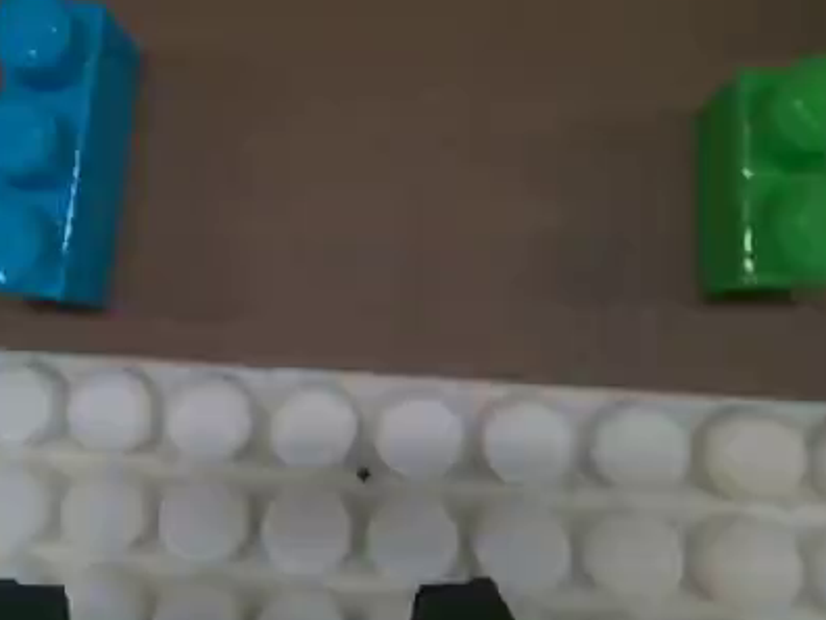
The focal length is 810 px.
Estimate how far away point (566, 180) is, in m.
0.271
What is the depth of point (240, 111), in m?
0.285
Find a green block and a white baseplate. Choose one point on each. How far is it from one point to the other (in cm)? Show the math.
Green block: at (787, 218), depth ≈ 21.5 cm
White baseplate: at (729, 573), depth ≈ 22.5 cm
Offset across the image ≈ 9.9 cm
Depth offset = 22.5 - 21.5 = 1.0 cm
Straight-line distance = sqrt(offset across the image^2 + depth offset^2) = sqrt(9.9^2 + 1.0^2) = 10.0 cm
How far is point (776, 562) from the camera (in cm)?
22.4
